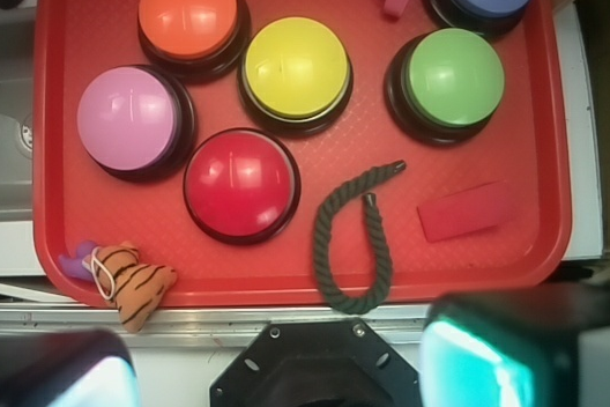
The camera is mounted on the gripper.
**Question:** how wide would u say the red button at (240, 182) is
**Answer:** 3.2 in

**Question:** The red block — real length?
**Answer:** 2.8 in

**Question:** Width across the red block, please.
**Answer:** 1.3 in

**Question:** depth from camera for the green button at (452, 80)
**Answer:** 10.3 in

**Question:** depth of the red tray
**Answer:** 11.4 in

